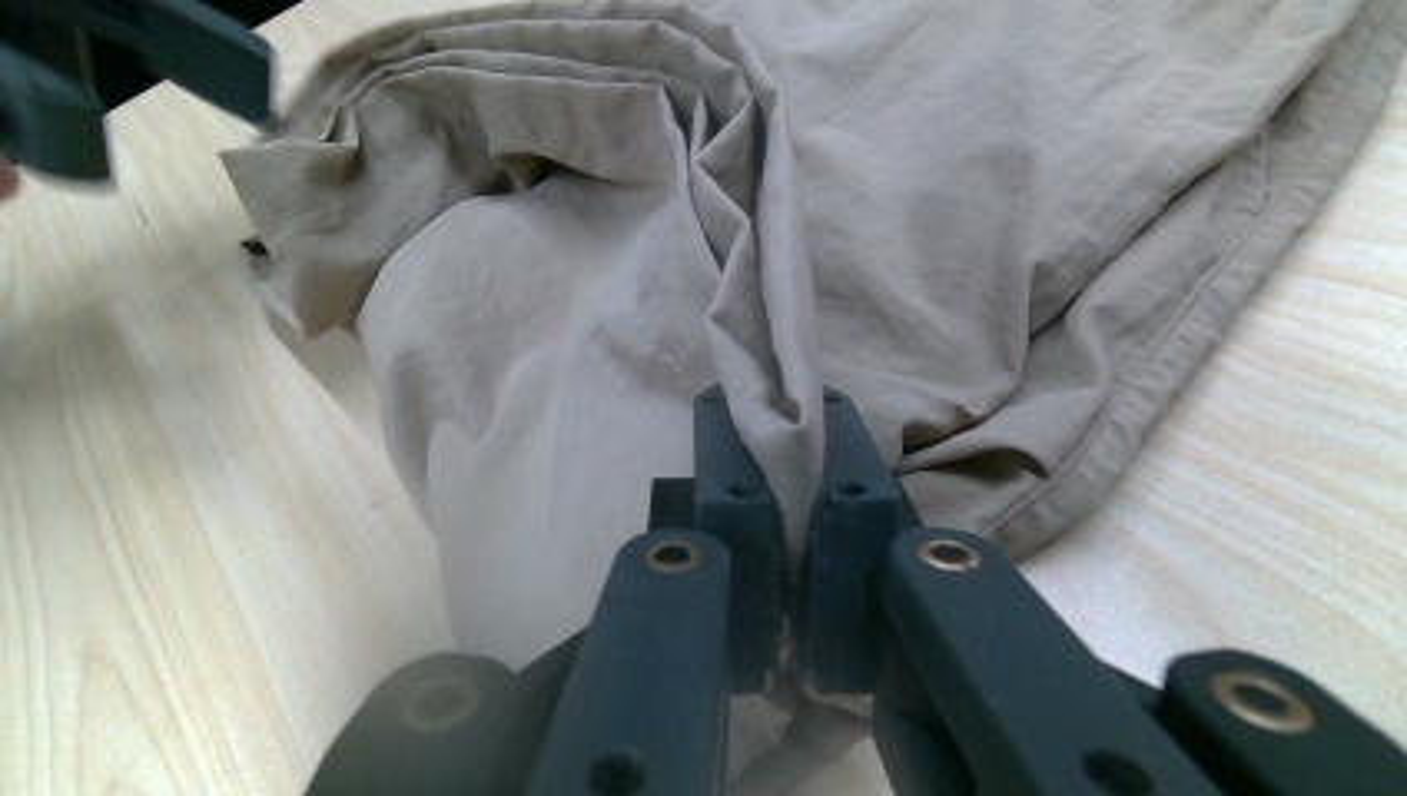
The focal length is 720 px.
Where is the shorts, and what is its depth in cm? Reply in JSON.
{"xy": [1027, 200], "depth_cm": 17.3}
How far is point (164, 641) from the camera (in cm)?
18.4
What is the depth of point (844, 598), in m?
0.080
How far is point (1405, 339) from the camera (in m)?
0.151
